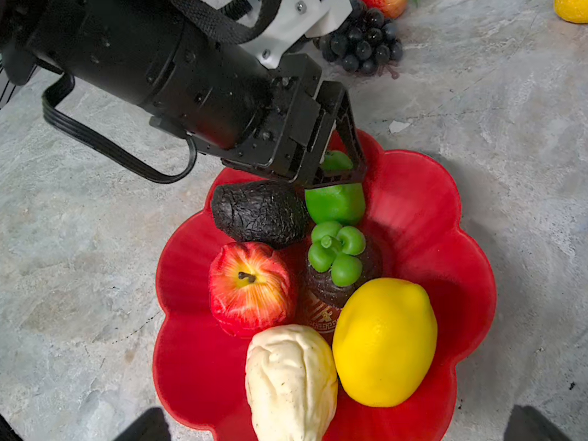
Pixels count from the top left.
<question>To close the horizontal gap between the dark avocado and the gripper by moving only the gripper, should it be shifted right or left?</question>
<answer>Left.</answer>
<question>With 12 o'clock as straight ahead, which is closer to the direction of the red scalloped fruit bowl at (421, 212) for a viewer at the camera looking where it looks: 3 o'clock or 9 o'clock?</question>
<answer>3 o'clock.</answer>
